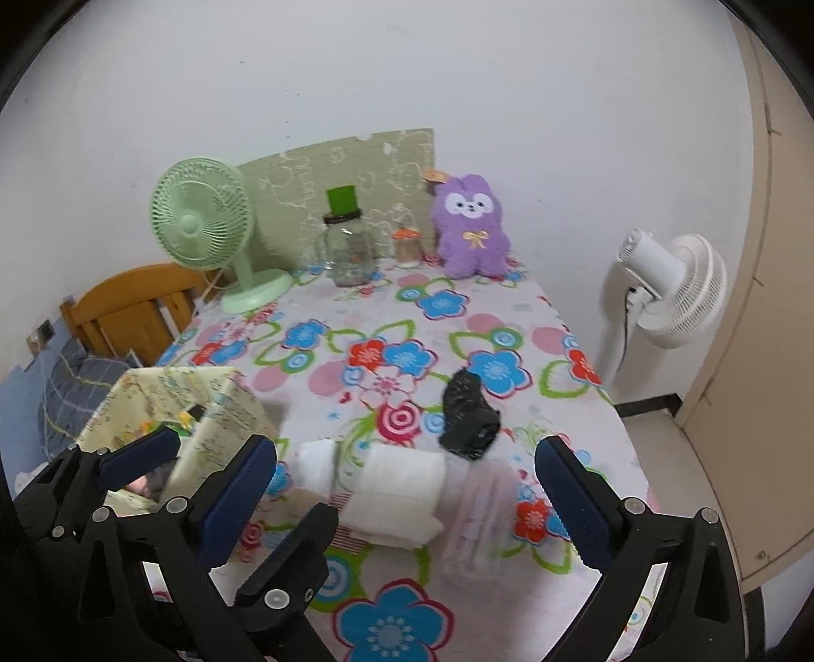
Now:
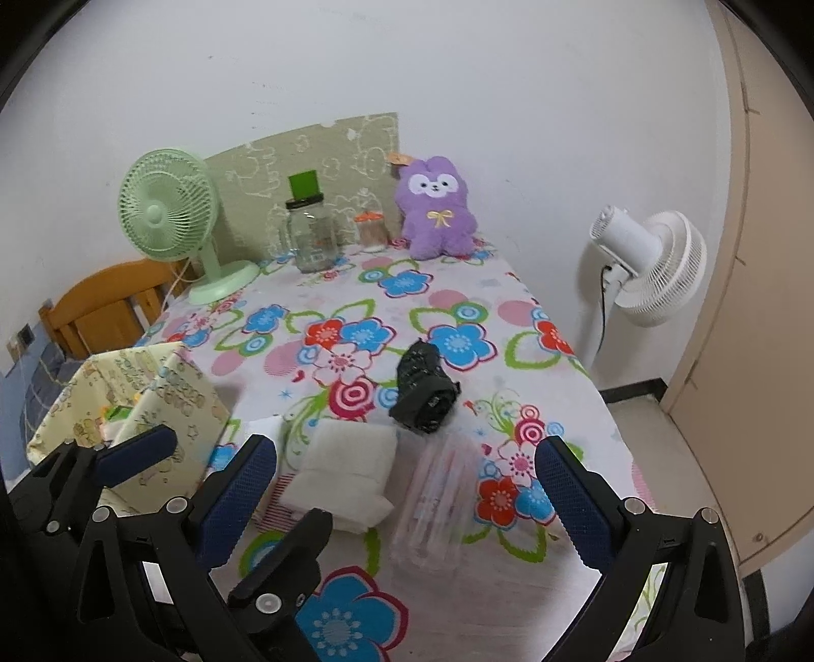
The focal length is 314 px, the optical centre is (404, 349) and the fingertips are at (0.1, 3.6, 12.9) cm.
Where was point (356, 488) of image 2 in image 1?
[408, 509]
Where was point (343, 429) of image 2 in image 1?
[393, 453]
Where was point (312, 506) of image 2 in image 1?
[368, 525]
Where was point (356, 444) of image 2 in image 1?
[407, 468]
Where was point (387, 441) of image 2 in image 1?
[436, 466]
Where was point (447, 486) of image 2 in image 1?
[491, 509]
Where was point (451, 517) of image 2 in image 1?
[493, 535]
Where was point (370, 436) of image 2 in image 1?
[419, 461]
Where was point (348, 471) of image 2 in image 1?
[401, 493]
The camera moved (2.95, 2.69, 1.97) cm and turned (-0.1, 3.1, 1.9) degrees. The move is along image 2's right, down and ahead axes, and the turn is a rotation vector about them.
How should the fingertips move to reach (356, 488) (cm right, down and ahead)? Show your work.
Same point in image 1: (408, 509)
Lens distortion: too large to triangulate
Depth ≈ 18.7 cm
Right of the camera ≈ -3.1 cm
Down from the camera ≈ 9.0 cm
Offset = (right, down, depth) − fingertips = (-3.1, 9.0, 18.7) − (0.1, 3.6, 12.9) = (-3.2, 5.4, 5.8) cm
Is that point where the fingertips would close? no
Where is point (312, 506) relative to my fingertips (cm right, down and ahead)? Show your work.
Same point in image 1: (368, 525)
Lens distortion: too large to triangulate
Depth ≈ 18.0 cm
Right of the camera ≈ -6.0 cm
Down from the camera ≈ 10.2 cm
Offset = (right, down, depth) − fingertips = (-6.0, 10.2, 18.0) − (0.1, 3.6, 12.9) = (-6.1, 6.6, 5.1) cm
Is that point where the fingertips would close? no
